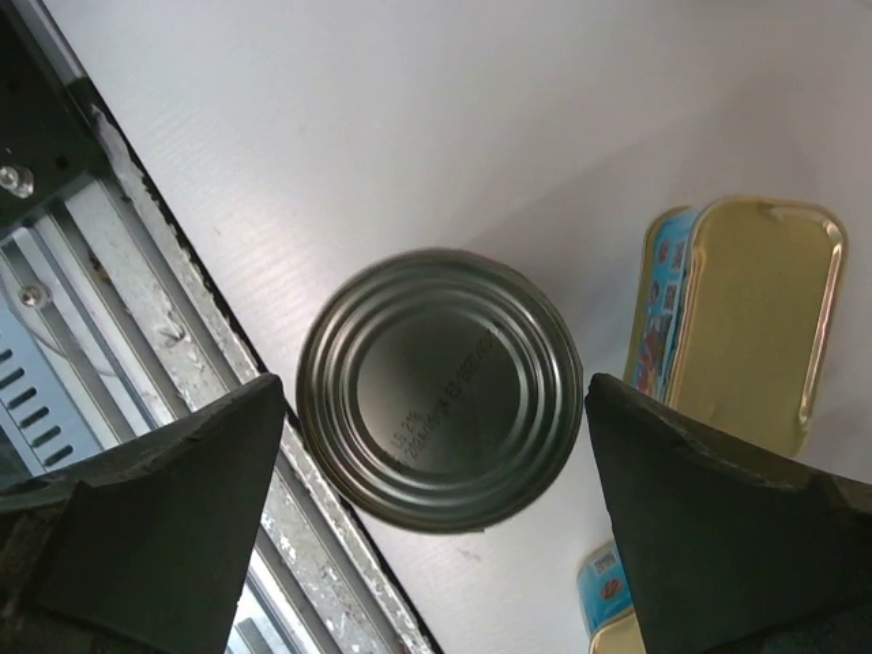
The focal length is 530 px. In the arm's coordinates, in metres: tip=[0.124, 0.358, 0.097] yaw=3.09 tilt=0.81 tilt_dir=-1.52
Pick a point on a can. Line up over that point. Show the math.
Can: pixel (440, 388)
Spot straight below the gripper: (433, 386)
Error right in the image ≈ 0.003 m
Error up in the image ≈ 0.002 m
Image right, in the arm's axes = (cos(yaw), sin(yaw)) = (cos(3.09), sin(3.09)) = (-0.999, 0.052)
Image up, in the arm's axes = (-sin(yaw), cos(yaw)) = (-0.052, -0.999)
Move = error right × image right + error up × image up = 0.003 × (-0.999, 0.052) + 0.002 × (-0.052, -0.999) = (-0.003, -0.002) m
Goal = tip + move = (0.124, 0.358) + (-0.003, -0.002) = (0.121, 0.356) m
Length of the move = √((-0.003)² + (-0.002)²) = 0.004 m
Already lined up (within 0.02 m)? 0.004 < 0.02, so yes
